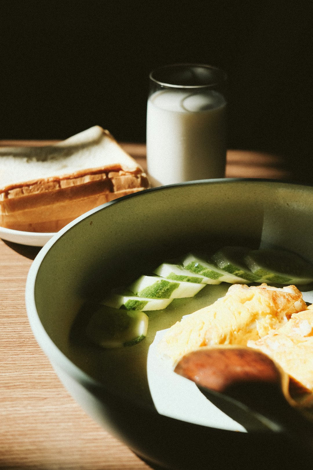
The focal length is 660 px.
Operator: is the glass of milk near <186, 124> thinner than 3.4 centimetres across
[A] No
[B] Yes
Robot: A
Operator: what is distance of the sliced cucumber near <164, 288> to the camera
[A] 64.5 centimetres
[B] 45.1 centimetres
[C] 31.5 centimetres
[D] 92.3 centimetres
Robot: B
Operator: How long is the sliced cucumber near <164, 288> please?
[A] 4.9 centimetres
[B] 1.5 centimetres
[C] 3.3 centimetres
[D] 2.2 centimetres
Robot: A
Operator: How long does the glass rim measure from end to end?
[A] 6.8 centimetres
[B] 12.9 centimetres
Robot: A
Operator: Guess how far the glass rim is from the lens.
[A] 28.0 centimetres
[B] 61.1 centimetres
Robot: B
